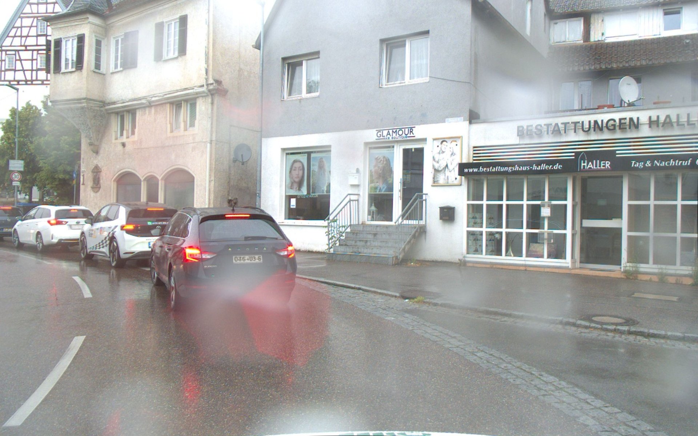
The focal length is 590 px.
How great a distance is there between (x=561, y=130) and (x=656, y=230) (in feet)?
10.2

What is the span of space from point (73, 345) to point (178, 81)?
17.6 meters

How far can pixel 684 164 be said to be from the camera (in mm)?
12280

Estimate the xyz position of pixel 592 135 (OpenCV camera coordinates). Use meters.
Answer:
(5.69, -1.79, 14.05)

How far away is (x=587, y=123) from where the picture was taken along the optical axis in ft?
46.2

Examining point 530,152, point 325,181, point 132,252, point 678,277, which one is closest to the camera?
point 678,277

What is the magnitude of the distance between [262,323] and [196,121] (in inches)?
623

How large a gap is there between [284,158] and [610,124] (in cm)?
1026

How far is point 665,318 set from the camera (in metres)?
8.47

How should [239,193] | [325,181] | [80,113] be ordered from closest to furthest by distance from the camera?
[325,181] < [239,193] < [80,113]

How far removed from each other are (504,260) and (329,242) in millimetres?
5849

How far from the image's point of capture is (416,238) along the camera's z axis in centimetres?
1640

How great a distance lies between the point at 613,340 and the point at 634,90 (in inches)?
677

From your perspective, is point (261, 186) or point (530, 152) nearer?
point (530, 152)

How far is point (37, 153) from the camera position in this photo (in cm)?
3569

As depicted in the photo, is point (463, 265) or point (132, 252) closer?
point (132, 252)

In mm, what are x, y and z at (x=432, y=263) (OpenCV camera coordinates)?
(2097, 1262, 15931)

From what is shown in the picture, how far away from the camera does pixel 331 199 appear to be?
18.2m

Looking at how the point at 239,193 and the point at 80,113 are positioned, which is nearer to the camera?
the point at 239,193

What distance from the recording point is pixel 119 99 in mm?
25231

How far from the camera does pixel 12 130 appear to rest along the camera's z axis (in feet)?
140

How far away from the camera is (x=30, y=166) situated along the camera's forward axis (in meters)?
41.8

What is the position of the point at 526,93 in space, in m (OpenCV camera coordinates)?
(5.97, -4.03, 20.45)
